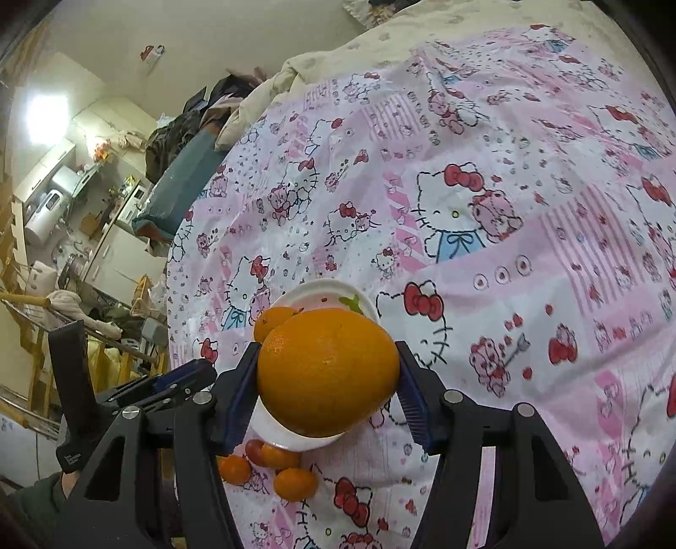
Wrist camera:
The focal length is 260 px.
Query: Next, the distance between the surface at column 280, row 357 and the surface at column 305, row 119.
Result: 58.4 centimeters
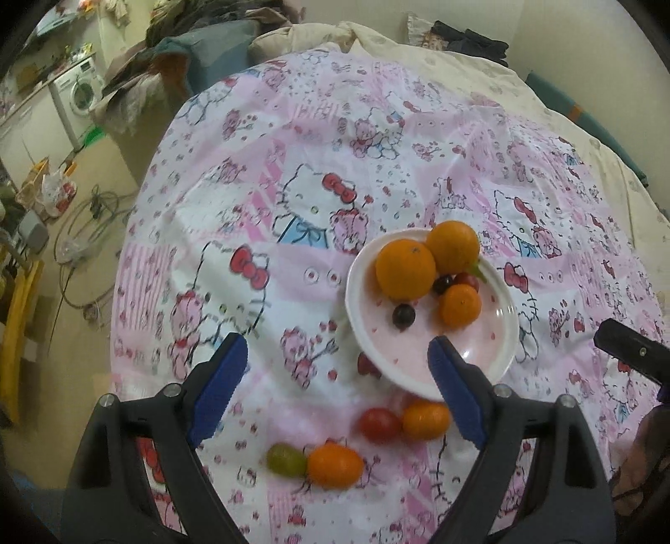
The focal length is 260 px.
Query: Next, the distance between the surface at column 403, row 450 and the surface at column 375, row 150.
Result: 40.2 centimeters
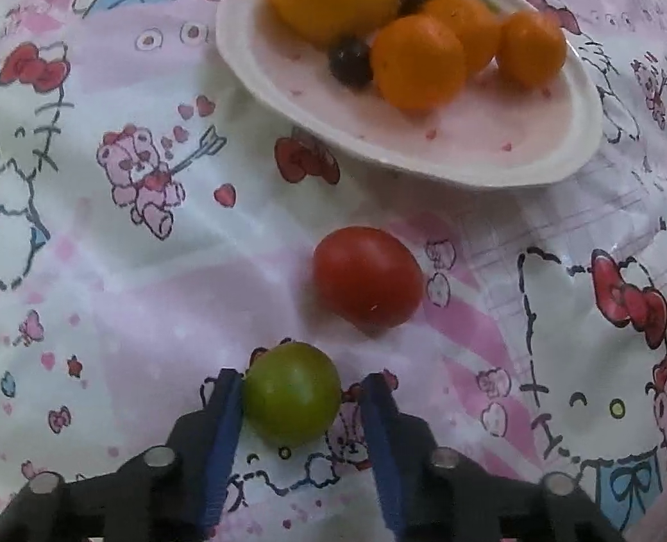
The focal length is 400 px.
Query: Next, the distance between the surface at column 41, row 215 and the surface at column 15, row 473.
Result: 9.9 centimeters
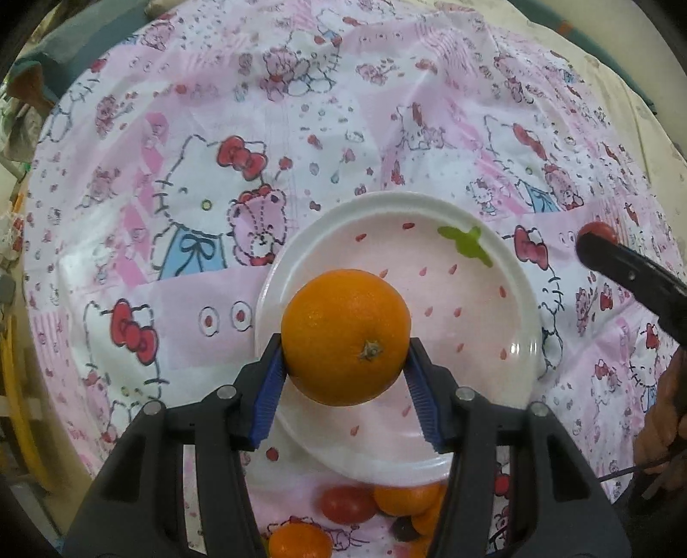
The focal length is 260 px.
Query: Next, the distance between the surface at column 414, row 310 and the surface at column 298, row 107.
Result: 21.0 centimeters
